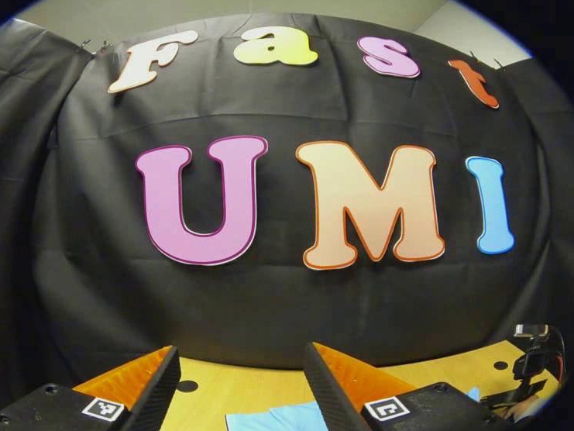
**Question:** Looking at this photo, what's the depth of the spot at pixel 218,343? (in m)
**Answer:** 0.500

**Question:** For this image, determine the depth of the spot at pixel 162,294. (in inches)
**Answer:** 19.5

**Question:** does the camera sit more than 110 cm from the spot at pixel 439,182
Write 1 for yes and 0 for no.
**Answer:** 0

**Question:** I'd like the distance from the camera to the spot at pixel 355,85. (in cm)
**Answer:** 55.8

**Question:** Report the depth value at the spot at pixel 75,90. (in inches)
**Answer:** 21.2

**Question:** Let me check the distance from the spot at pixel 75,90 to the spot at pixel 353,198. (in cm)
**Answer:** 100.9

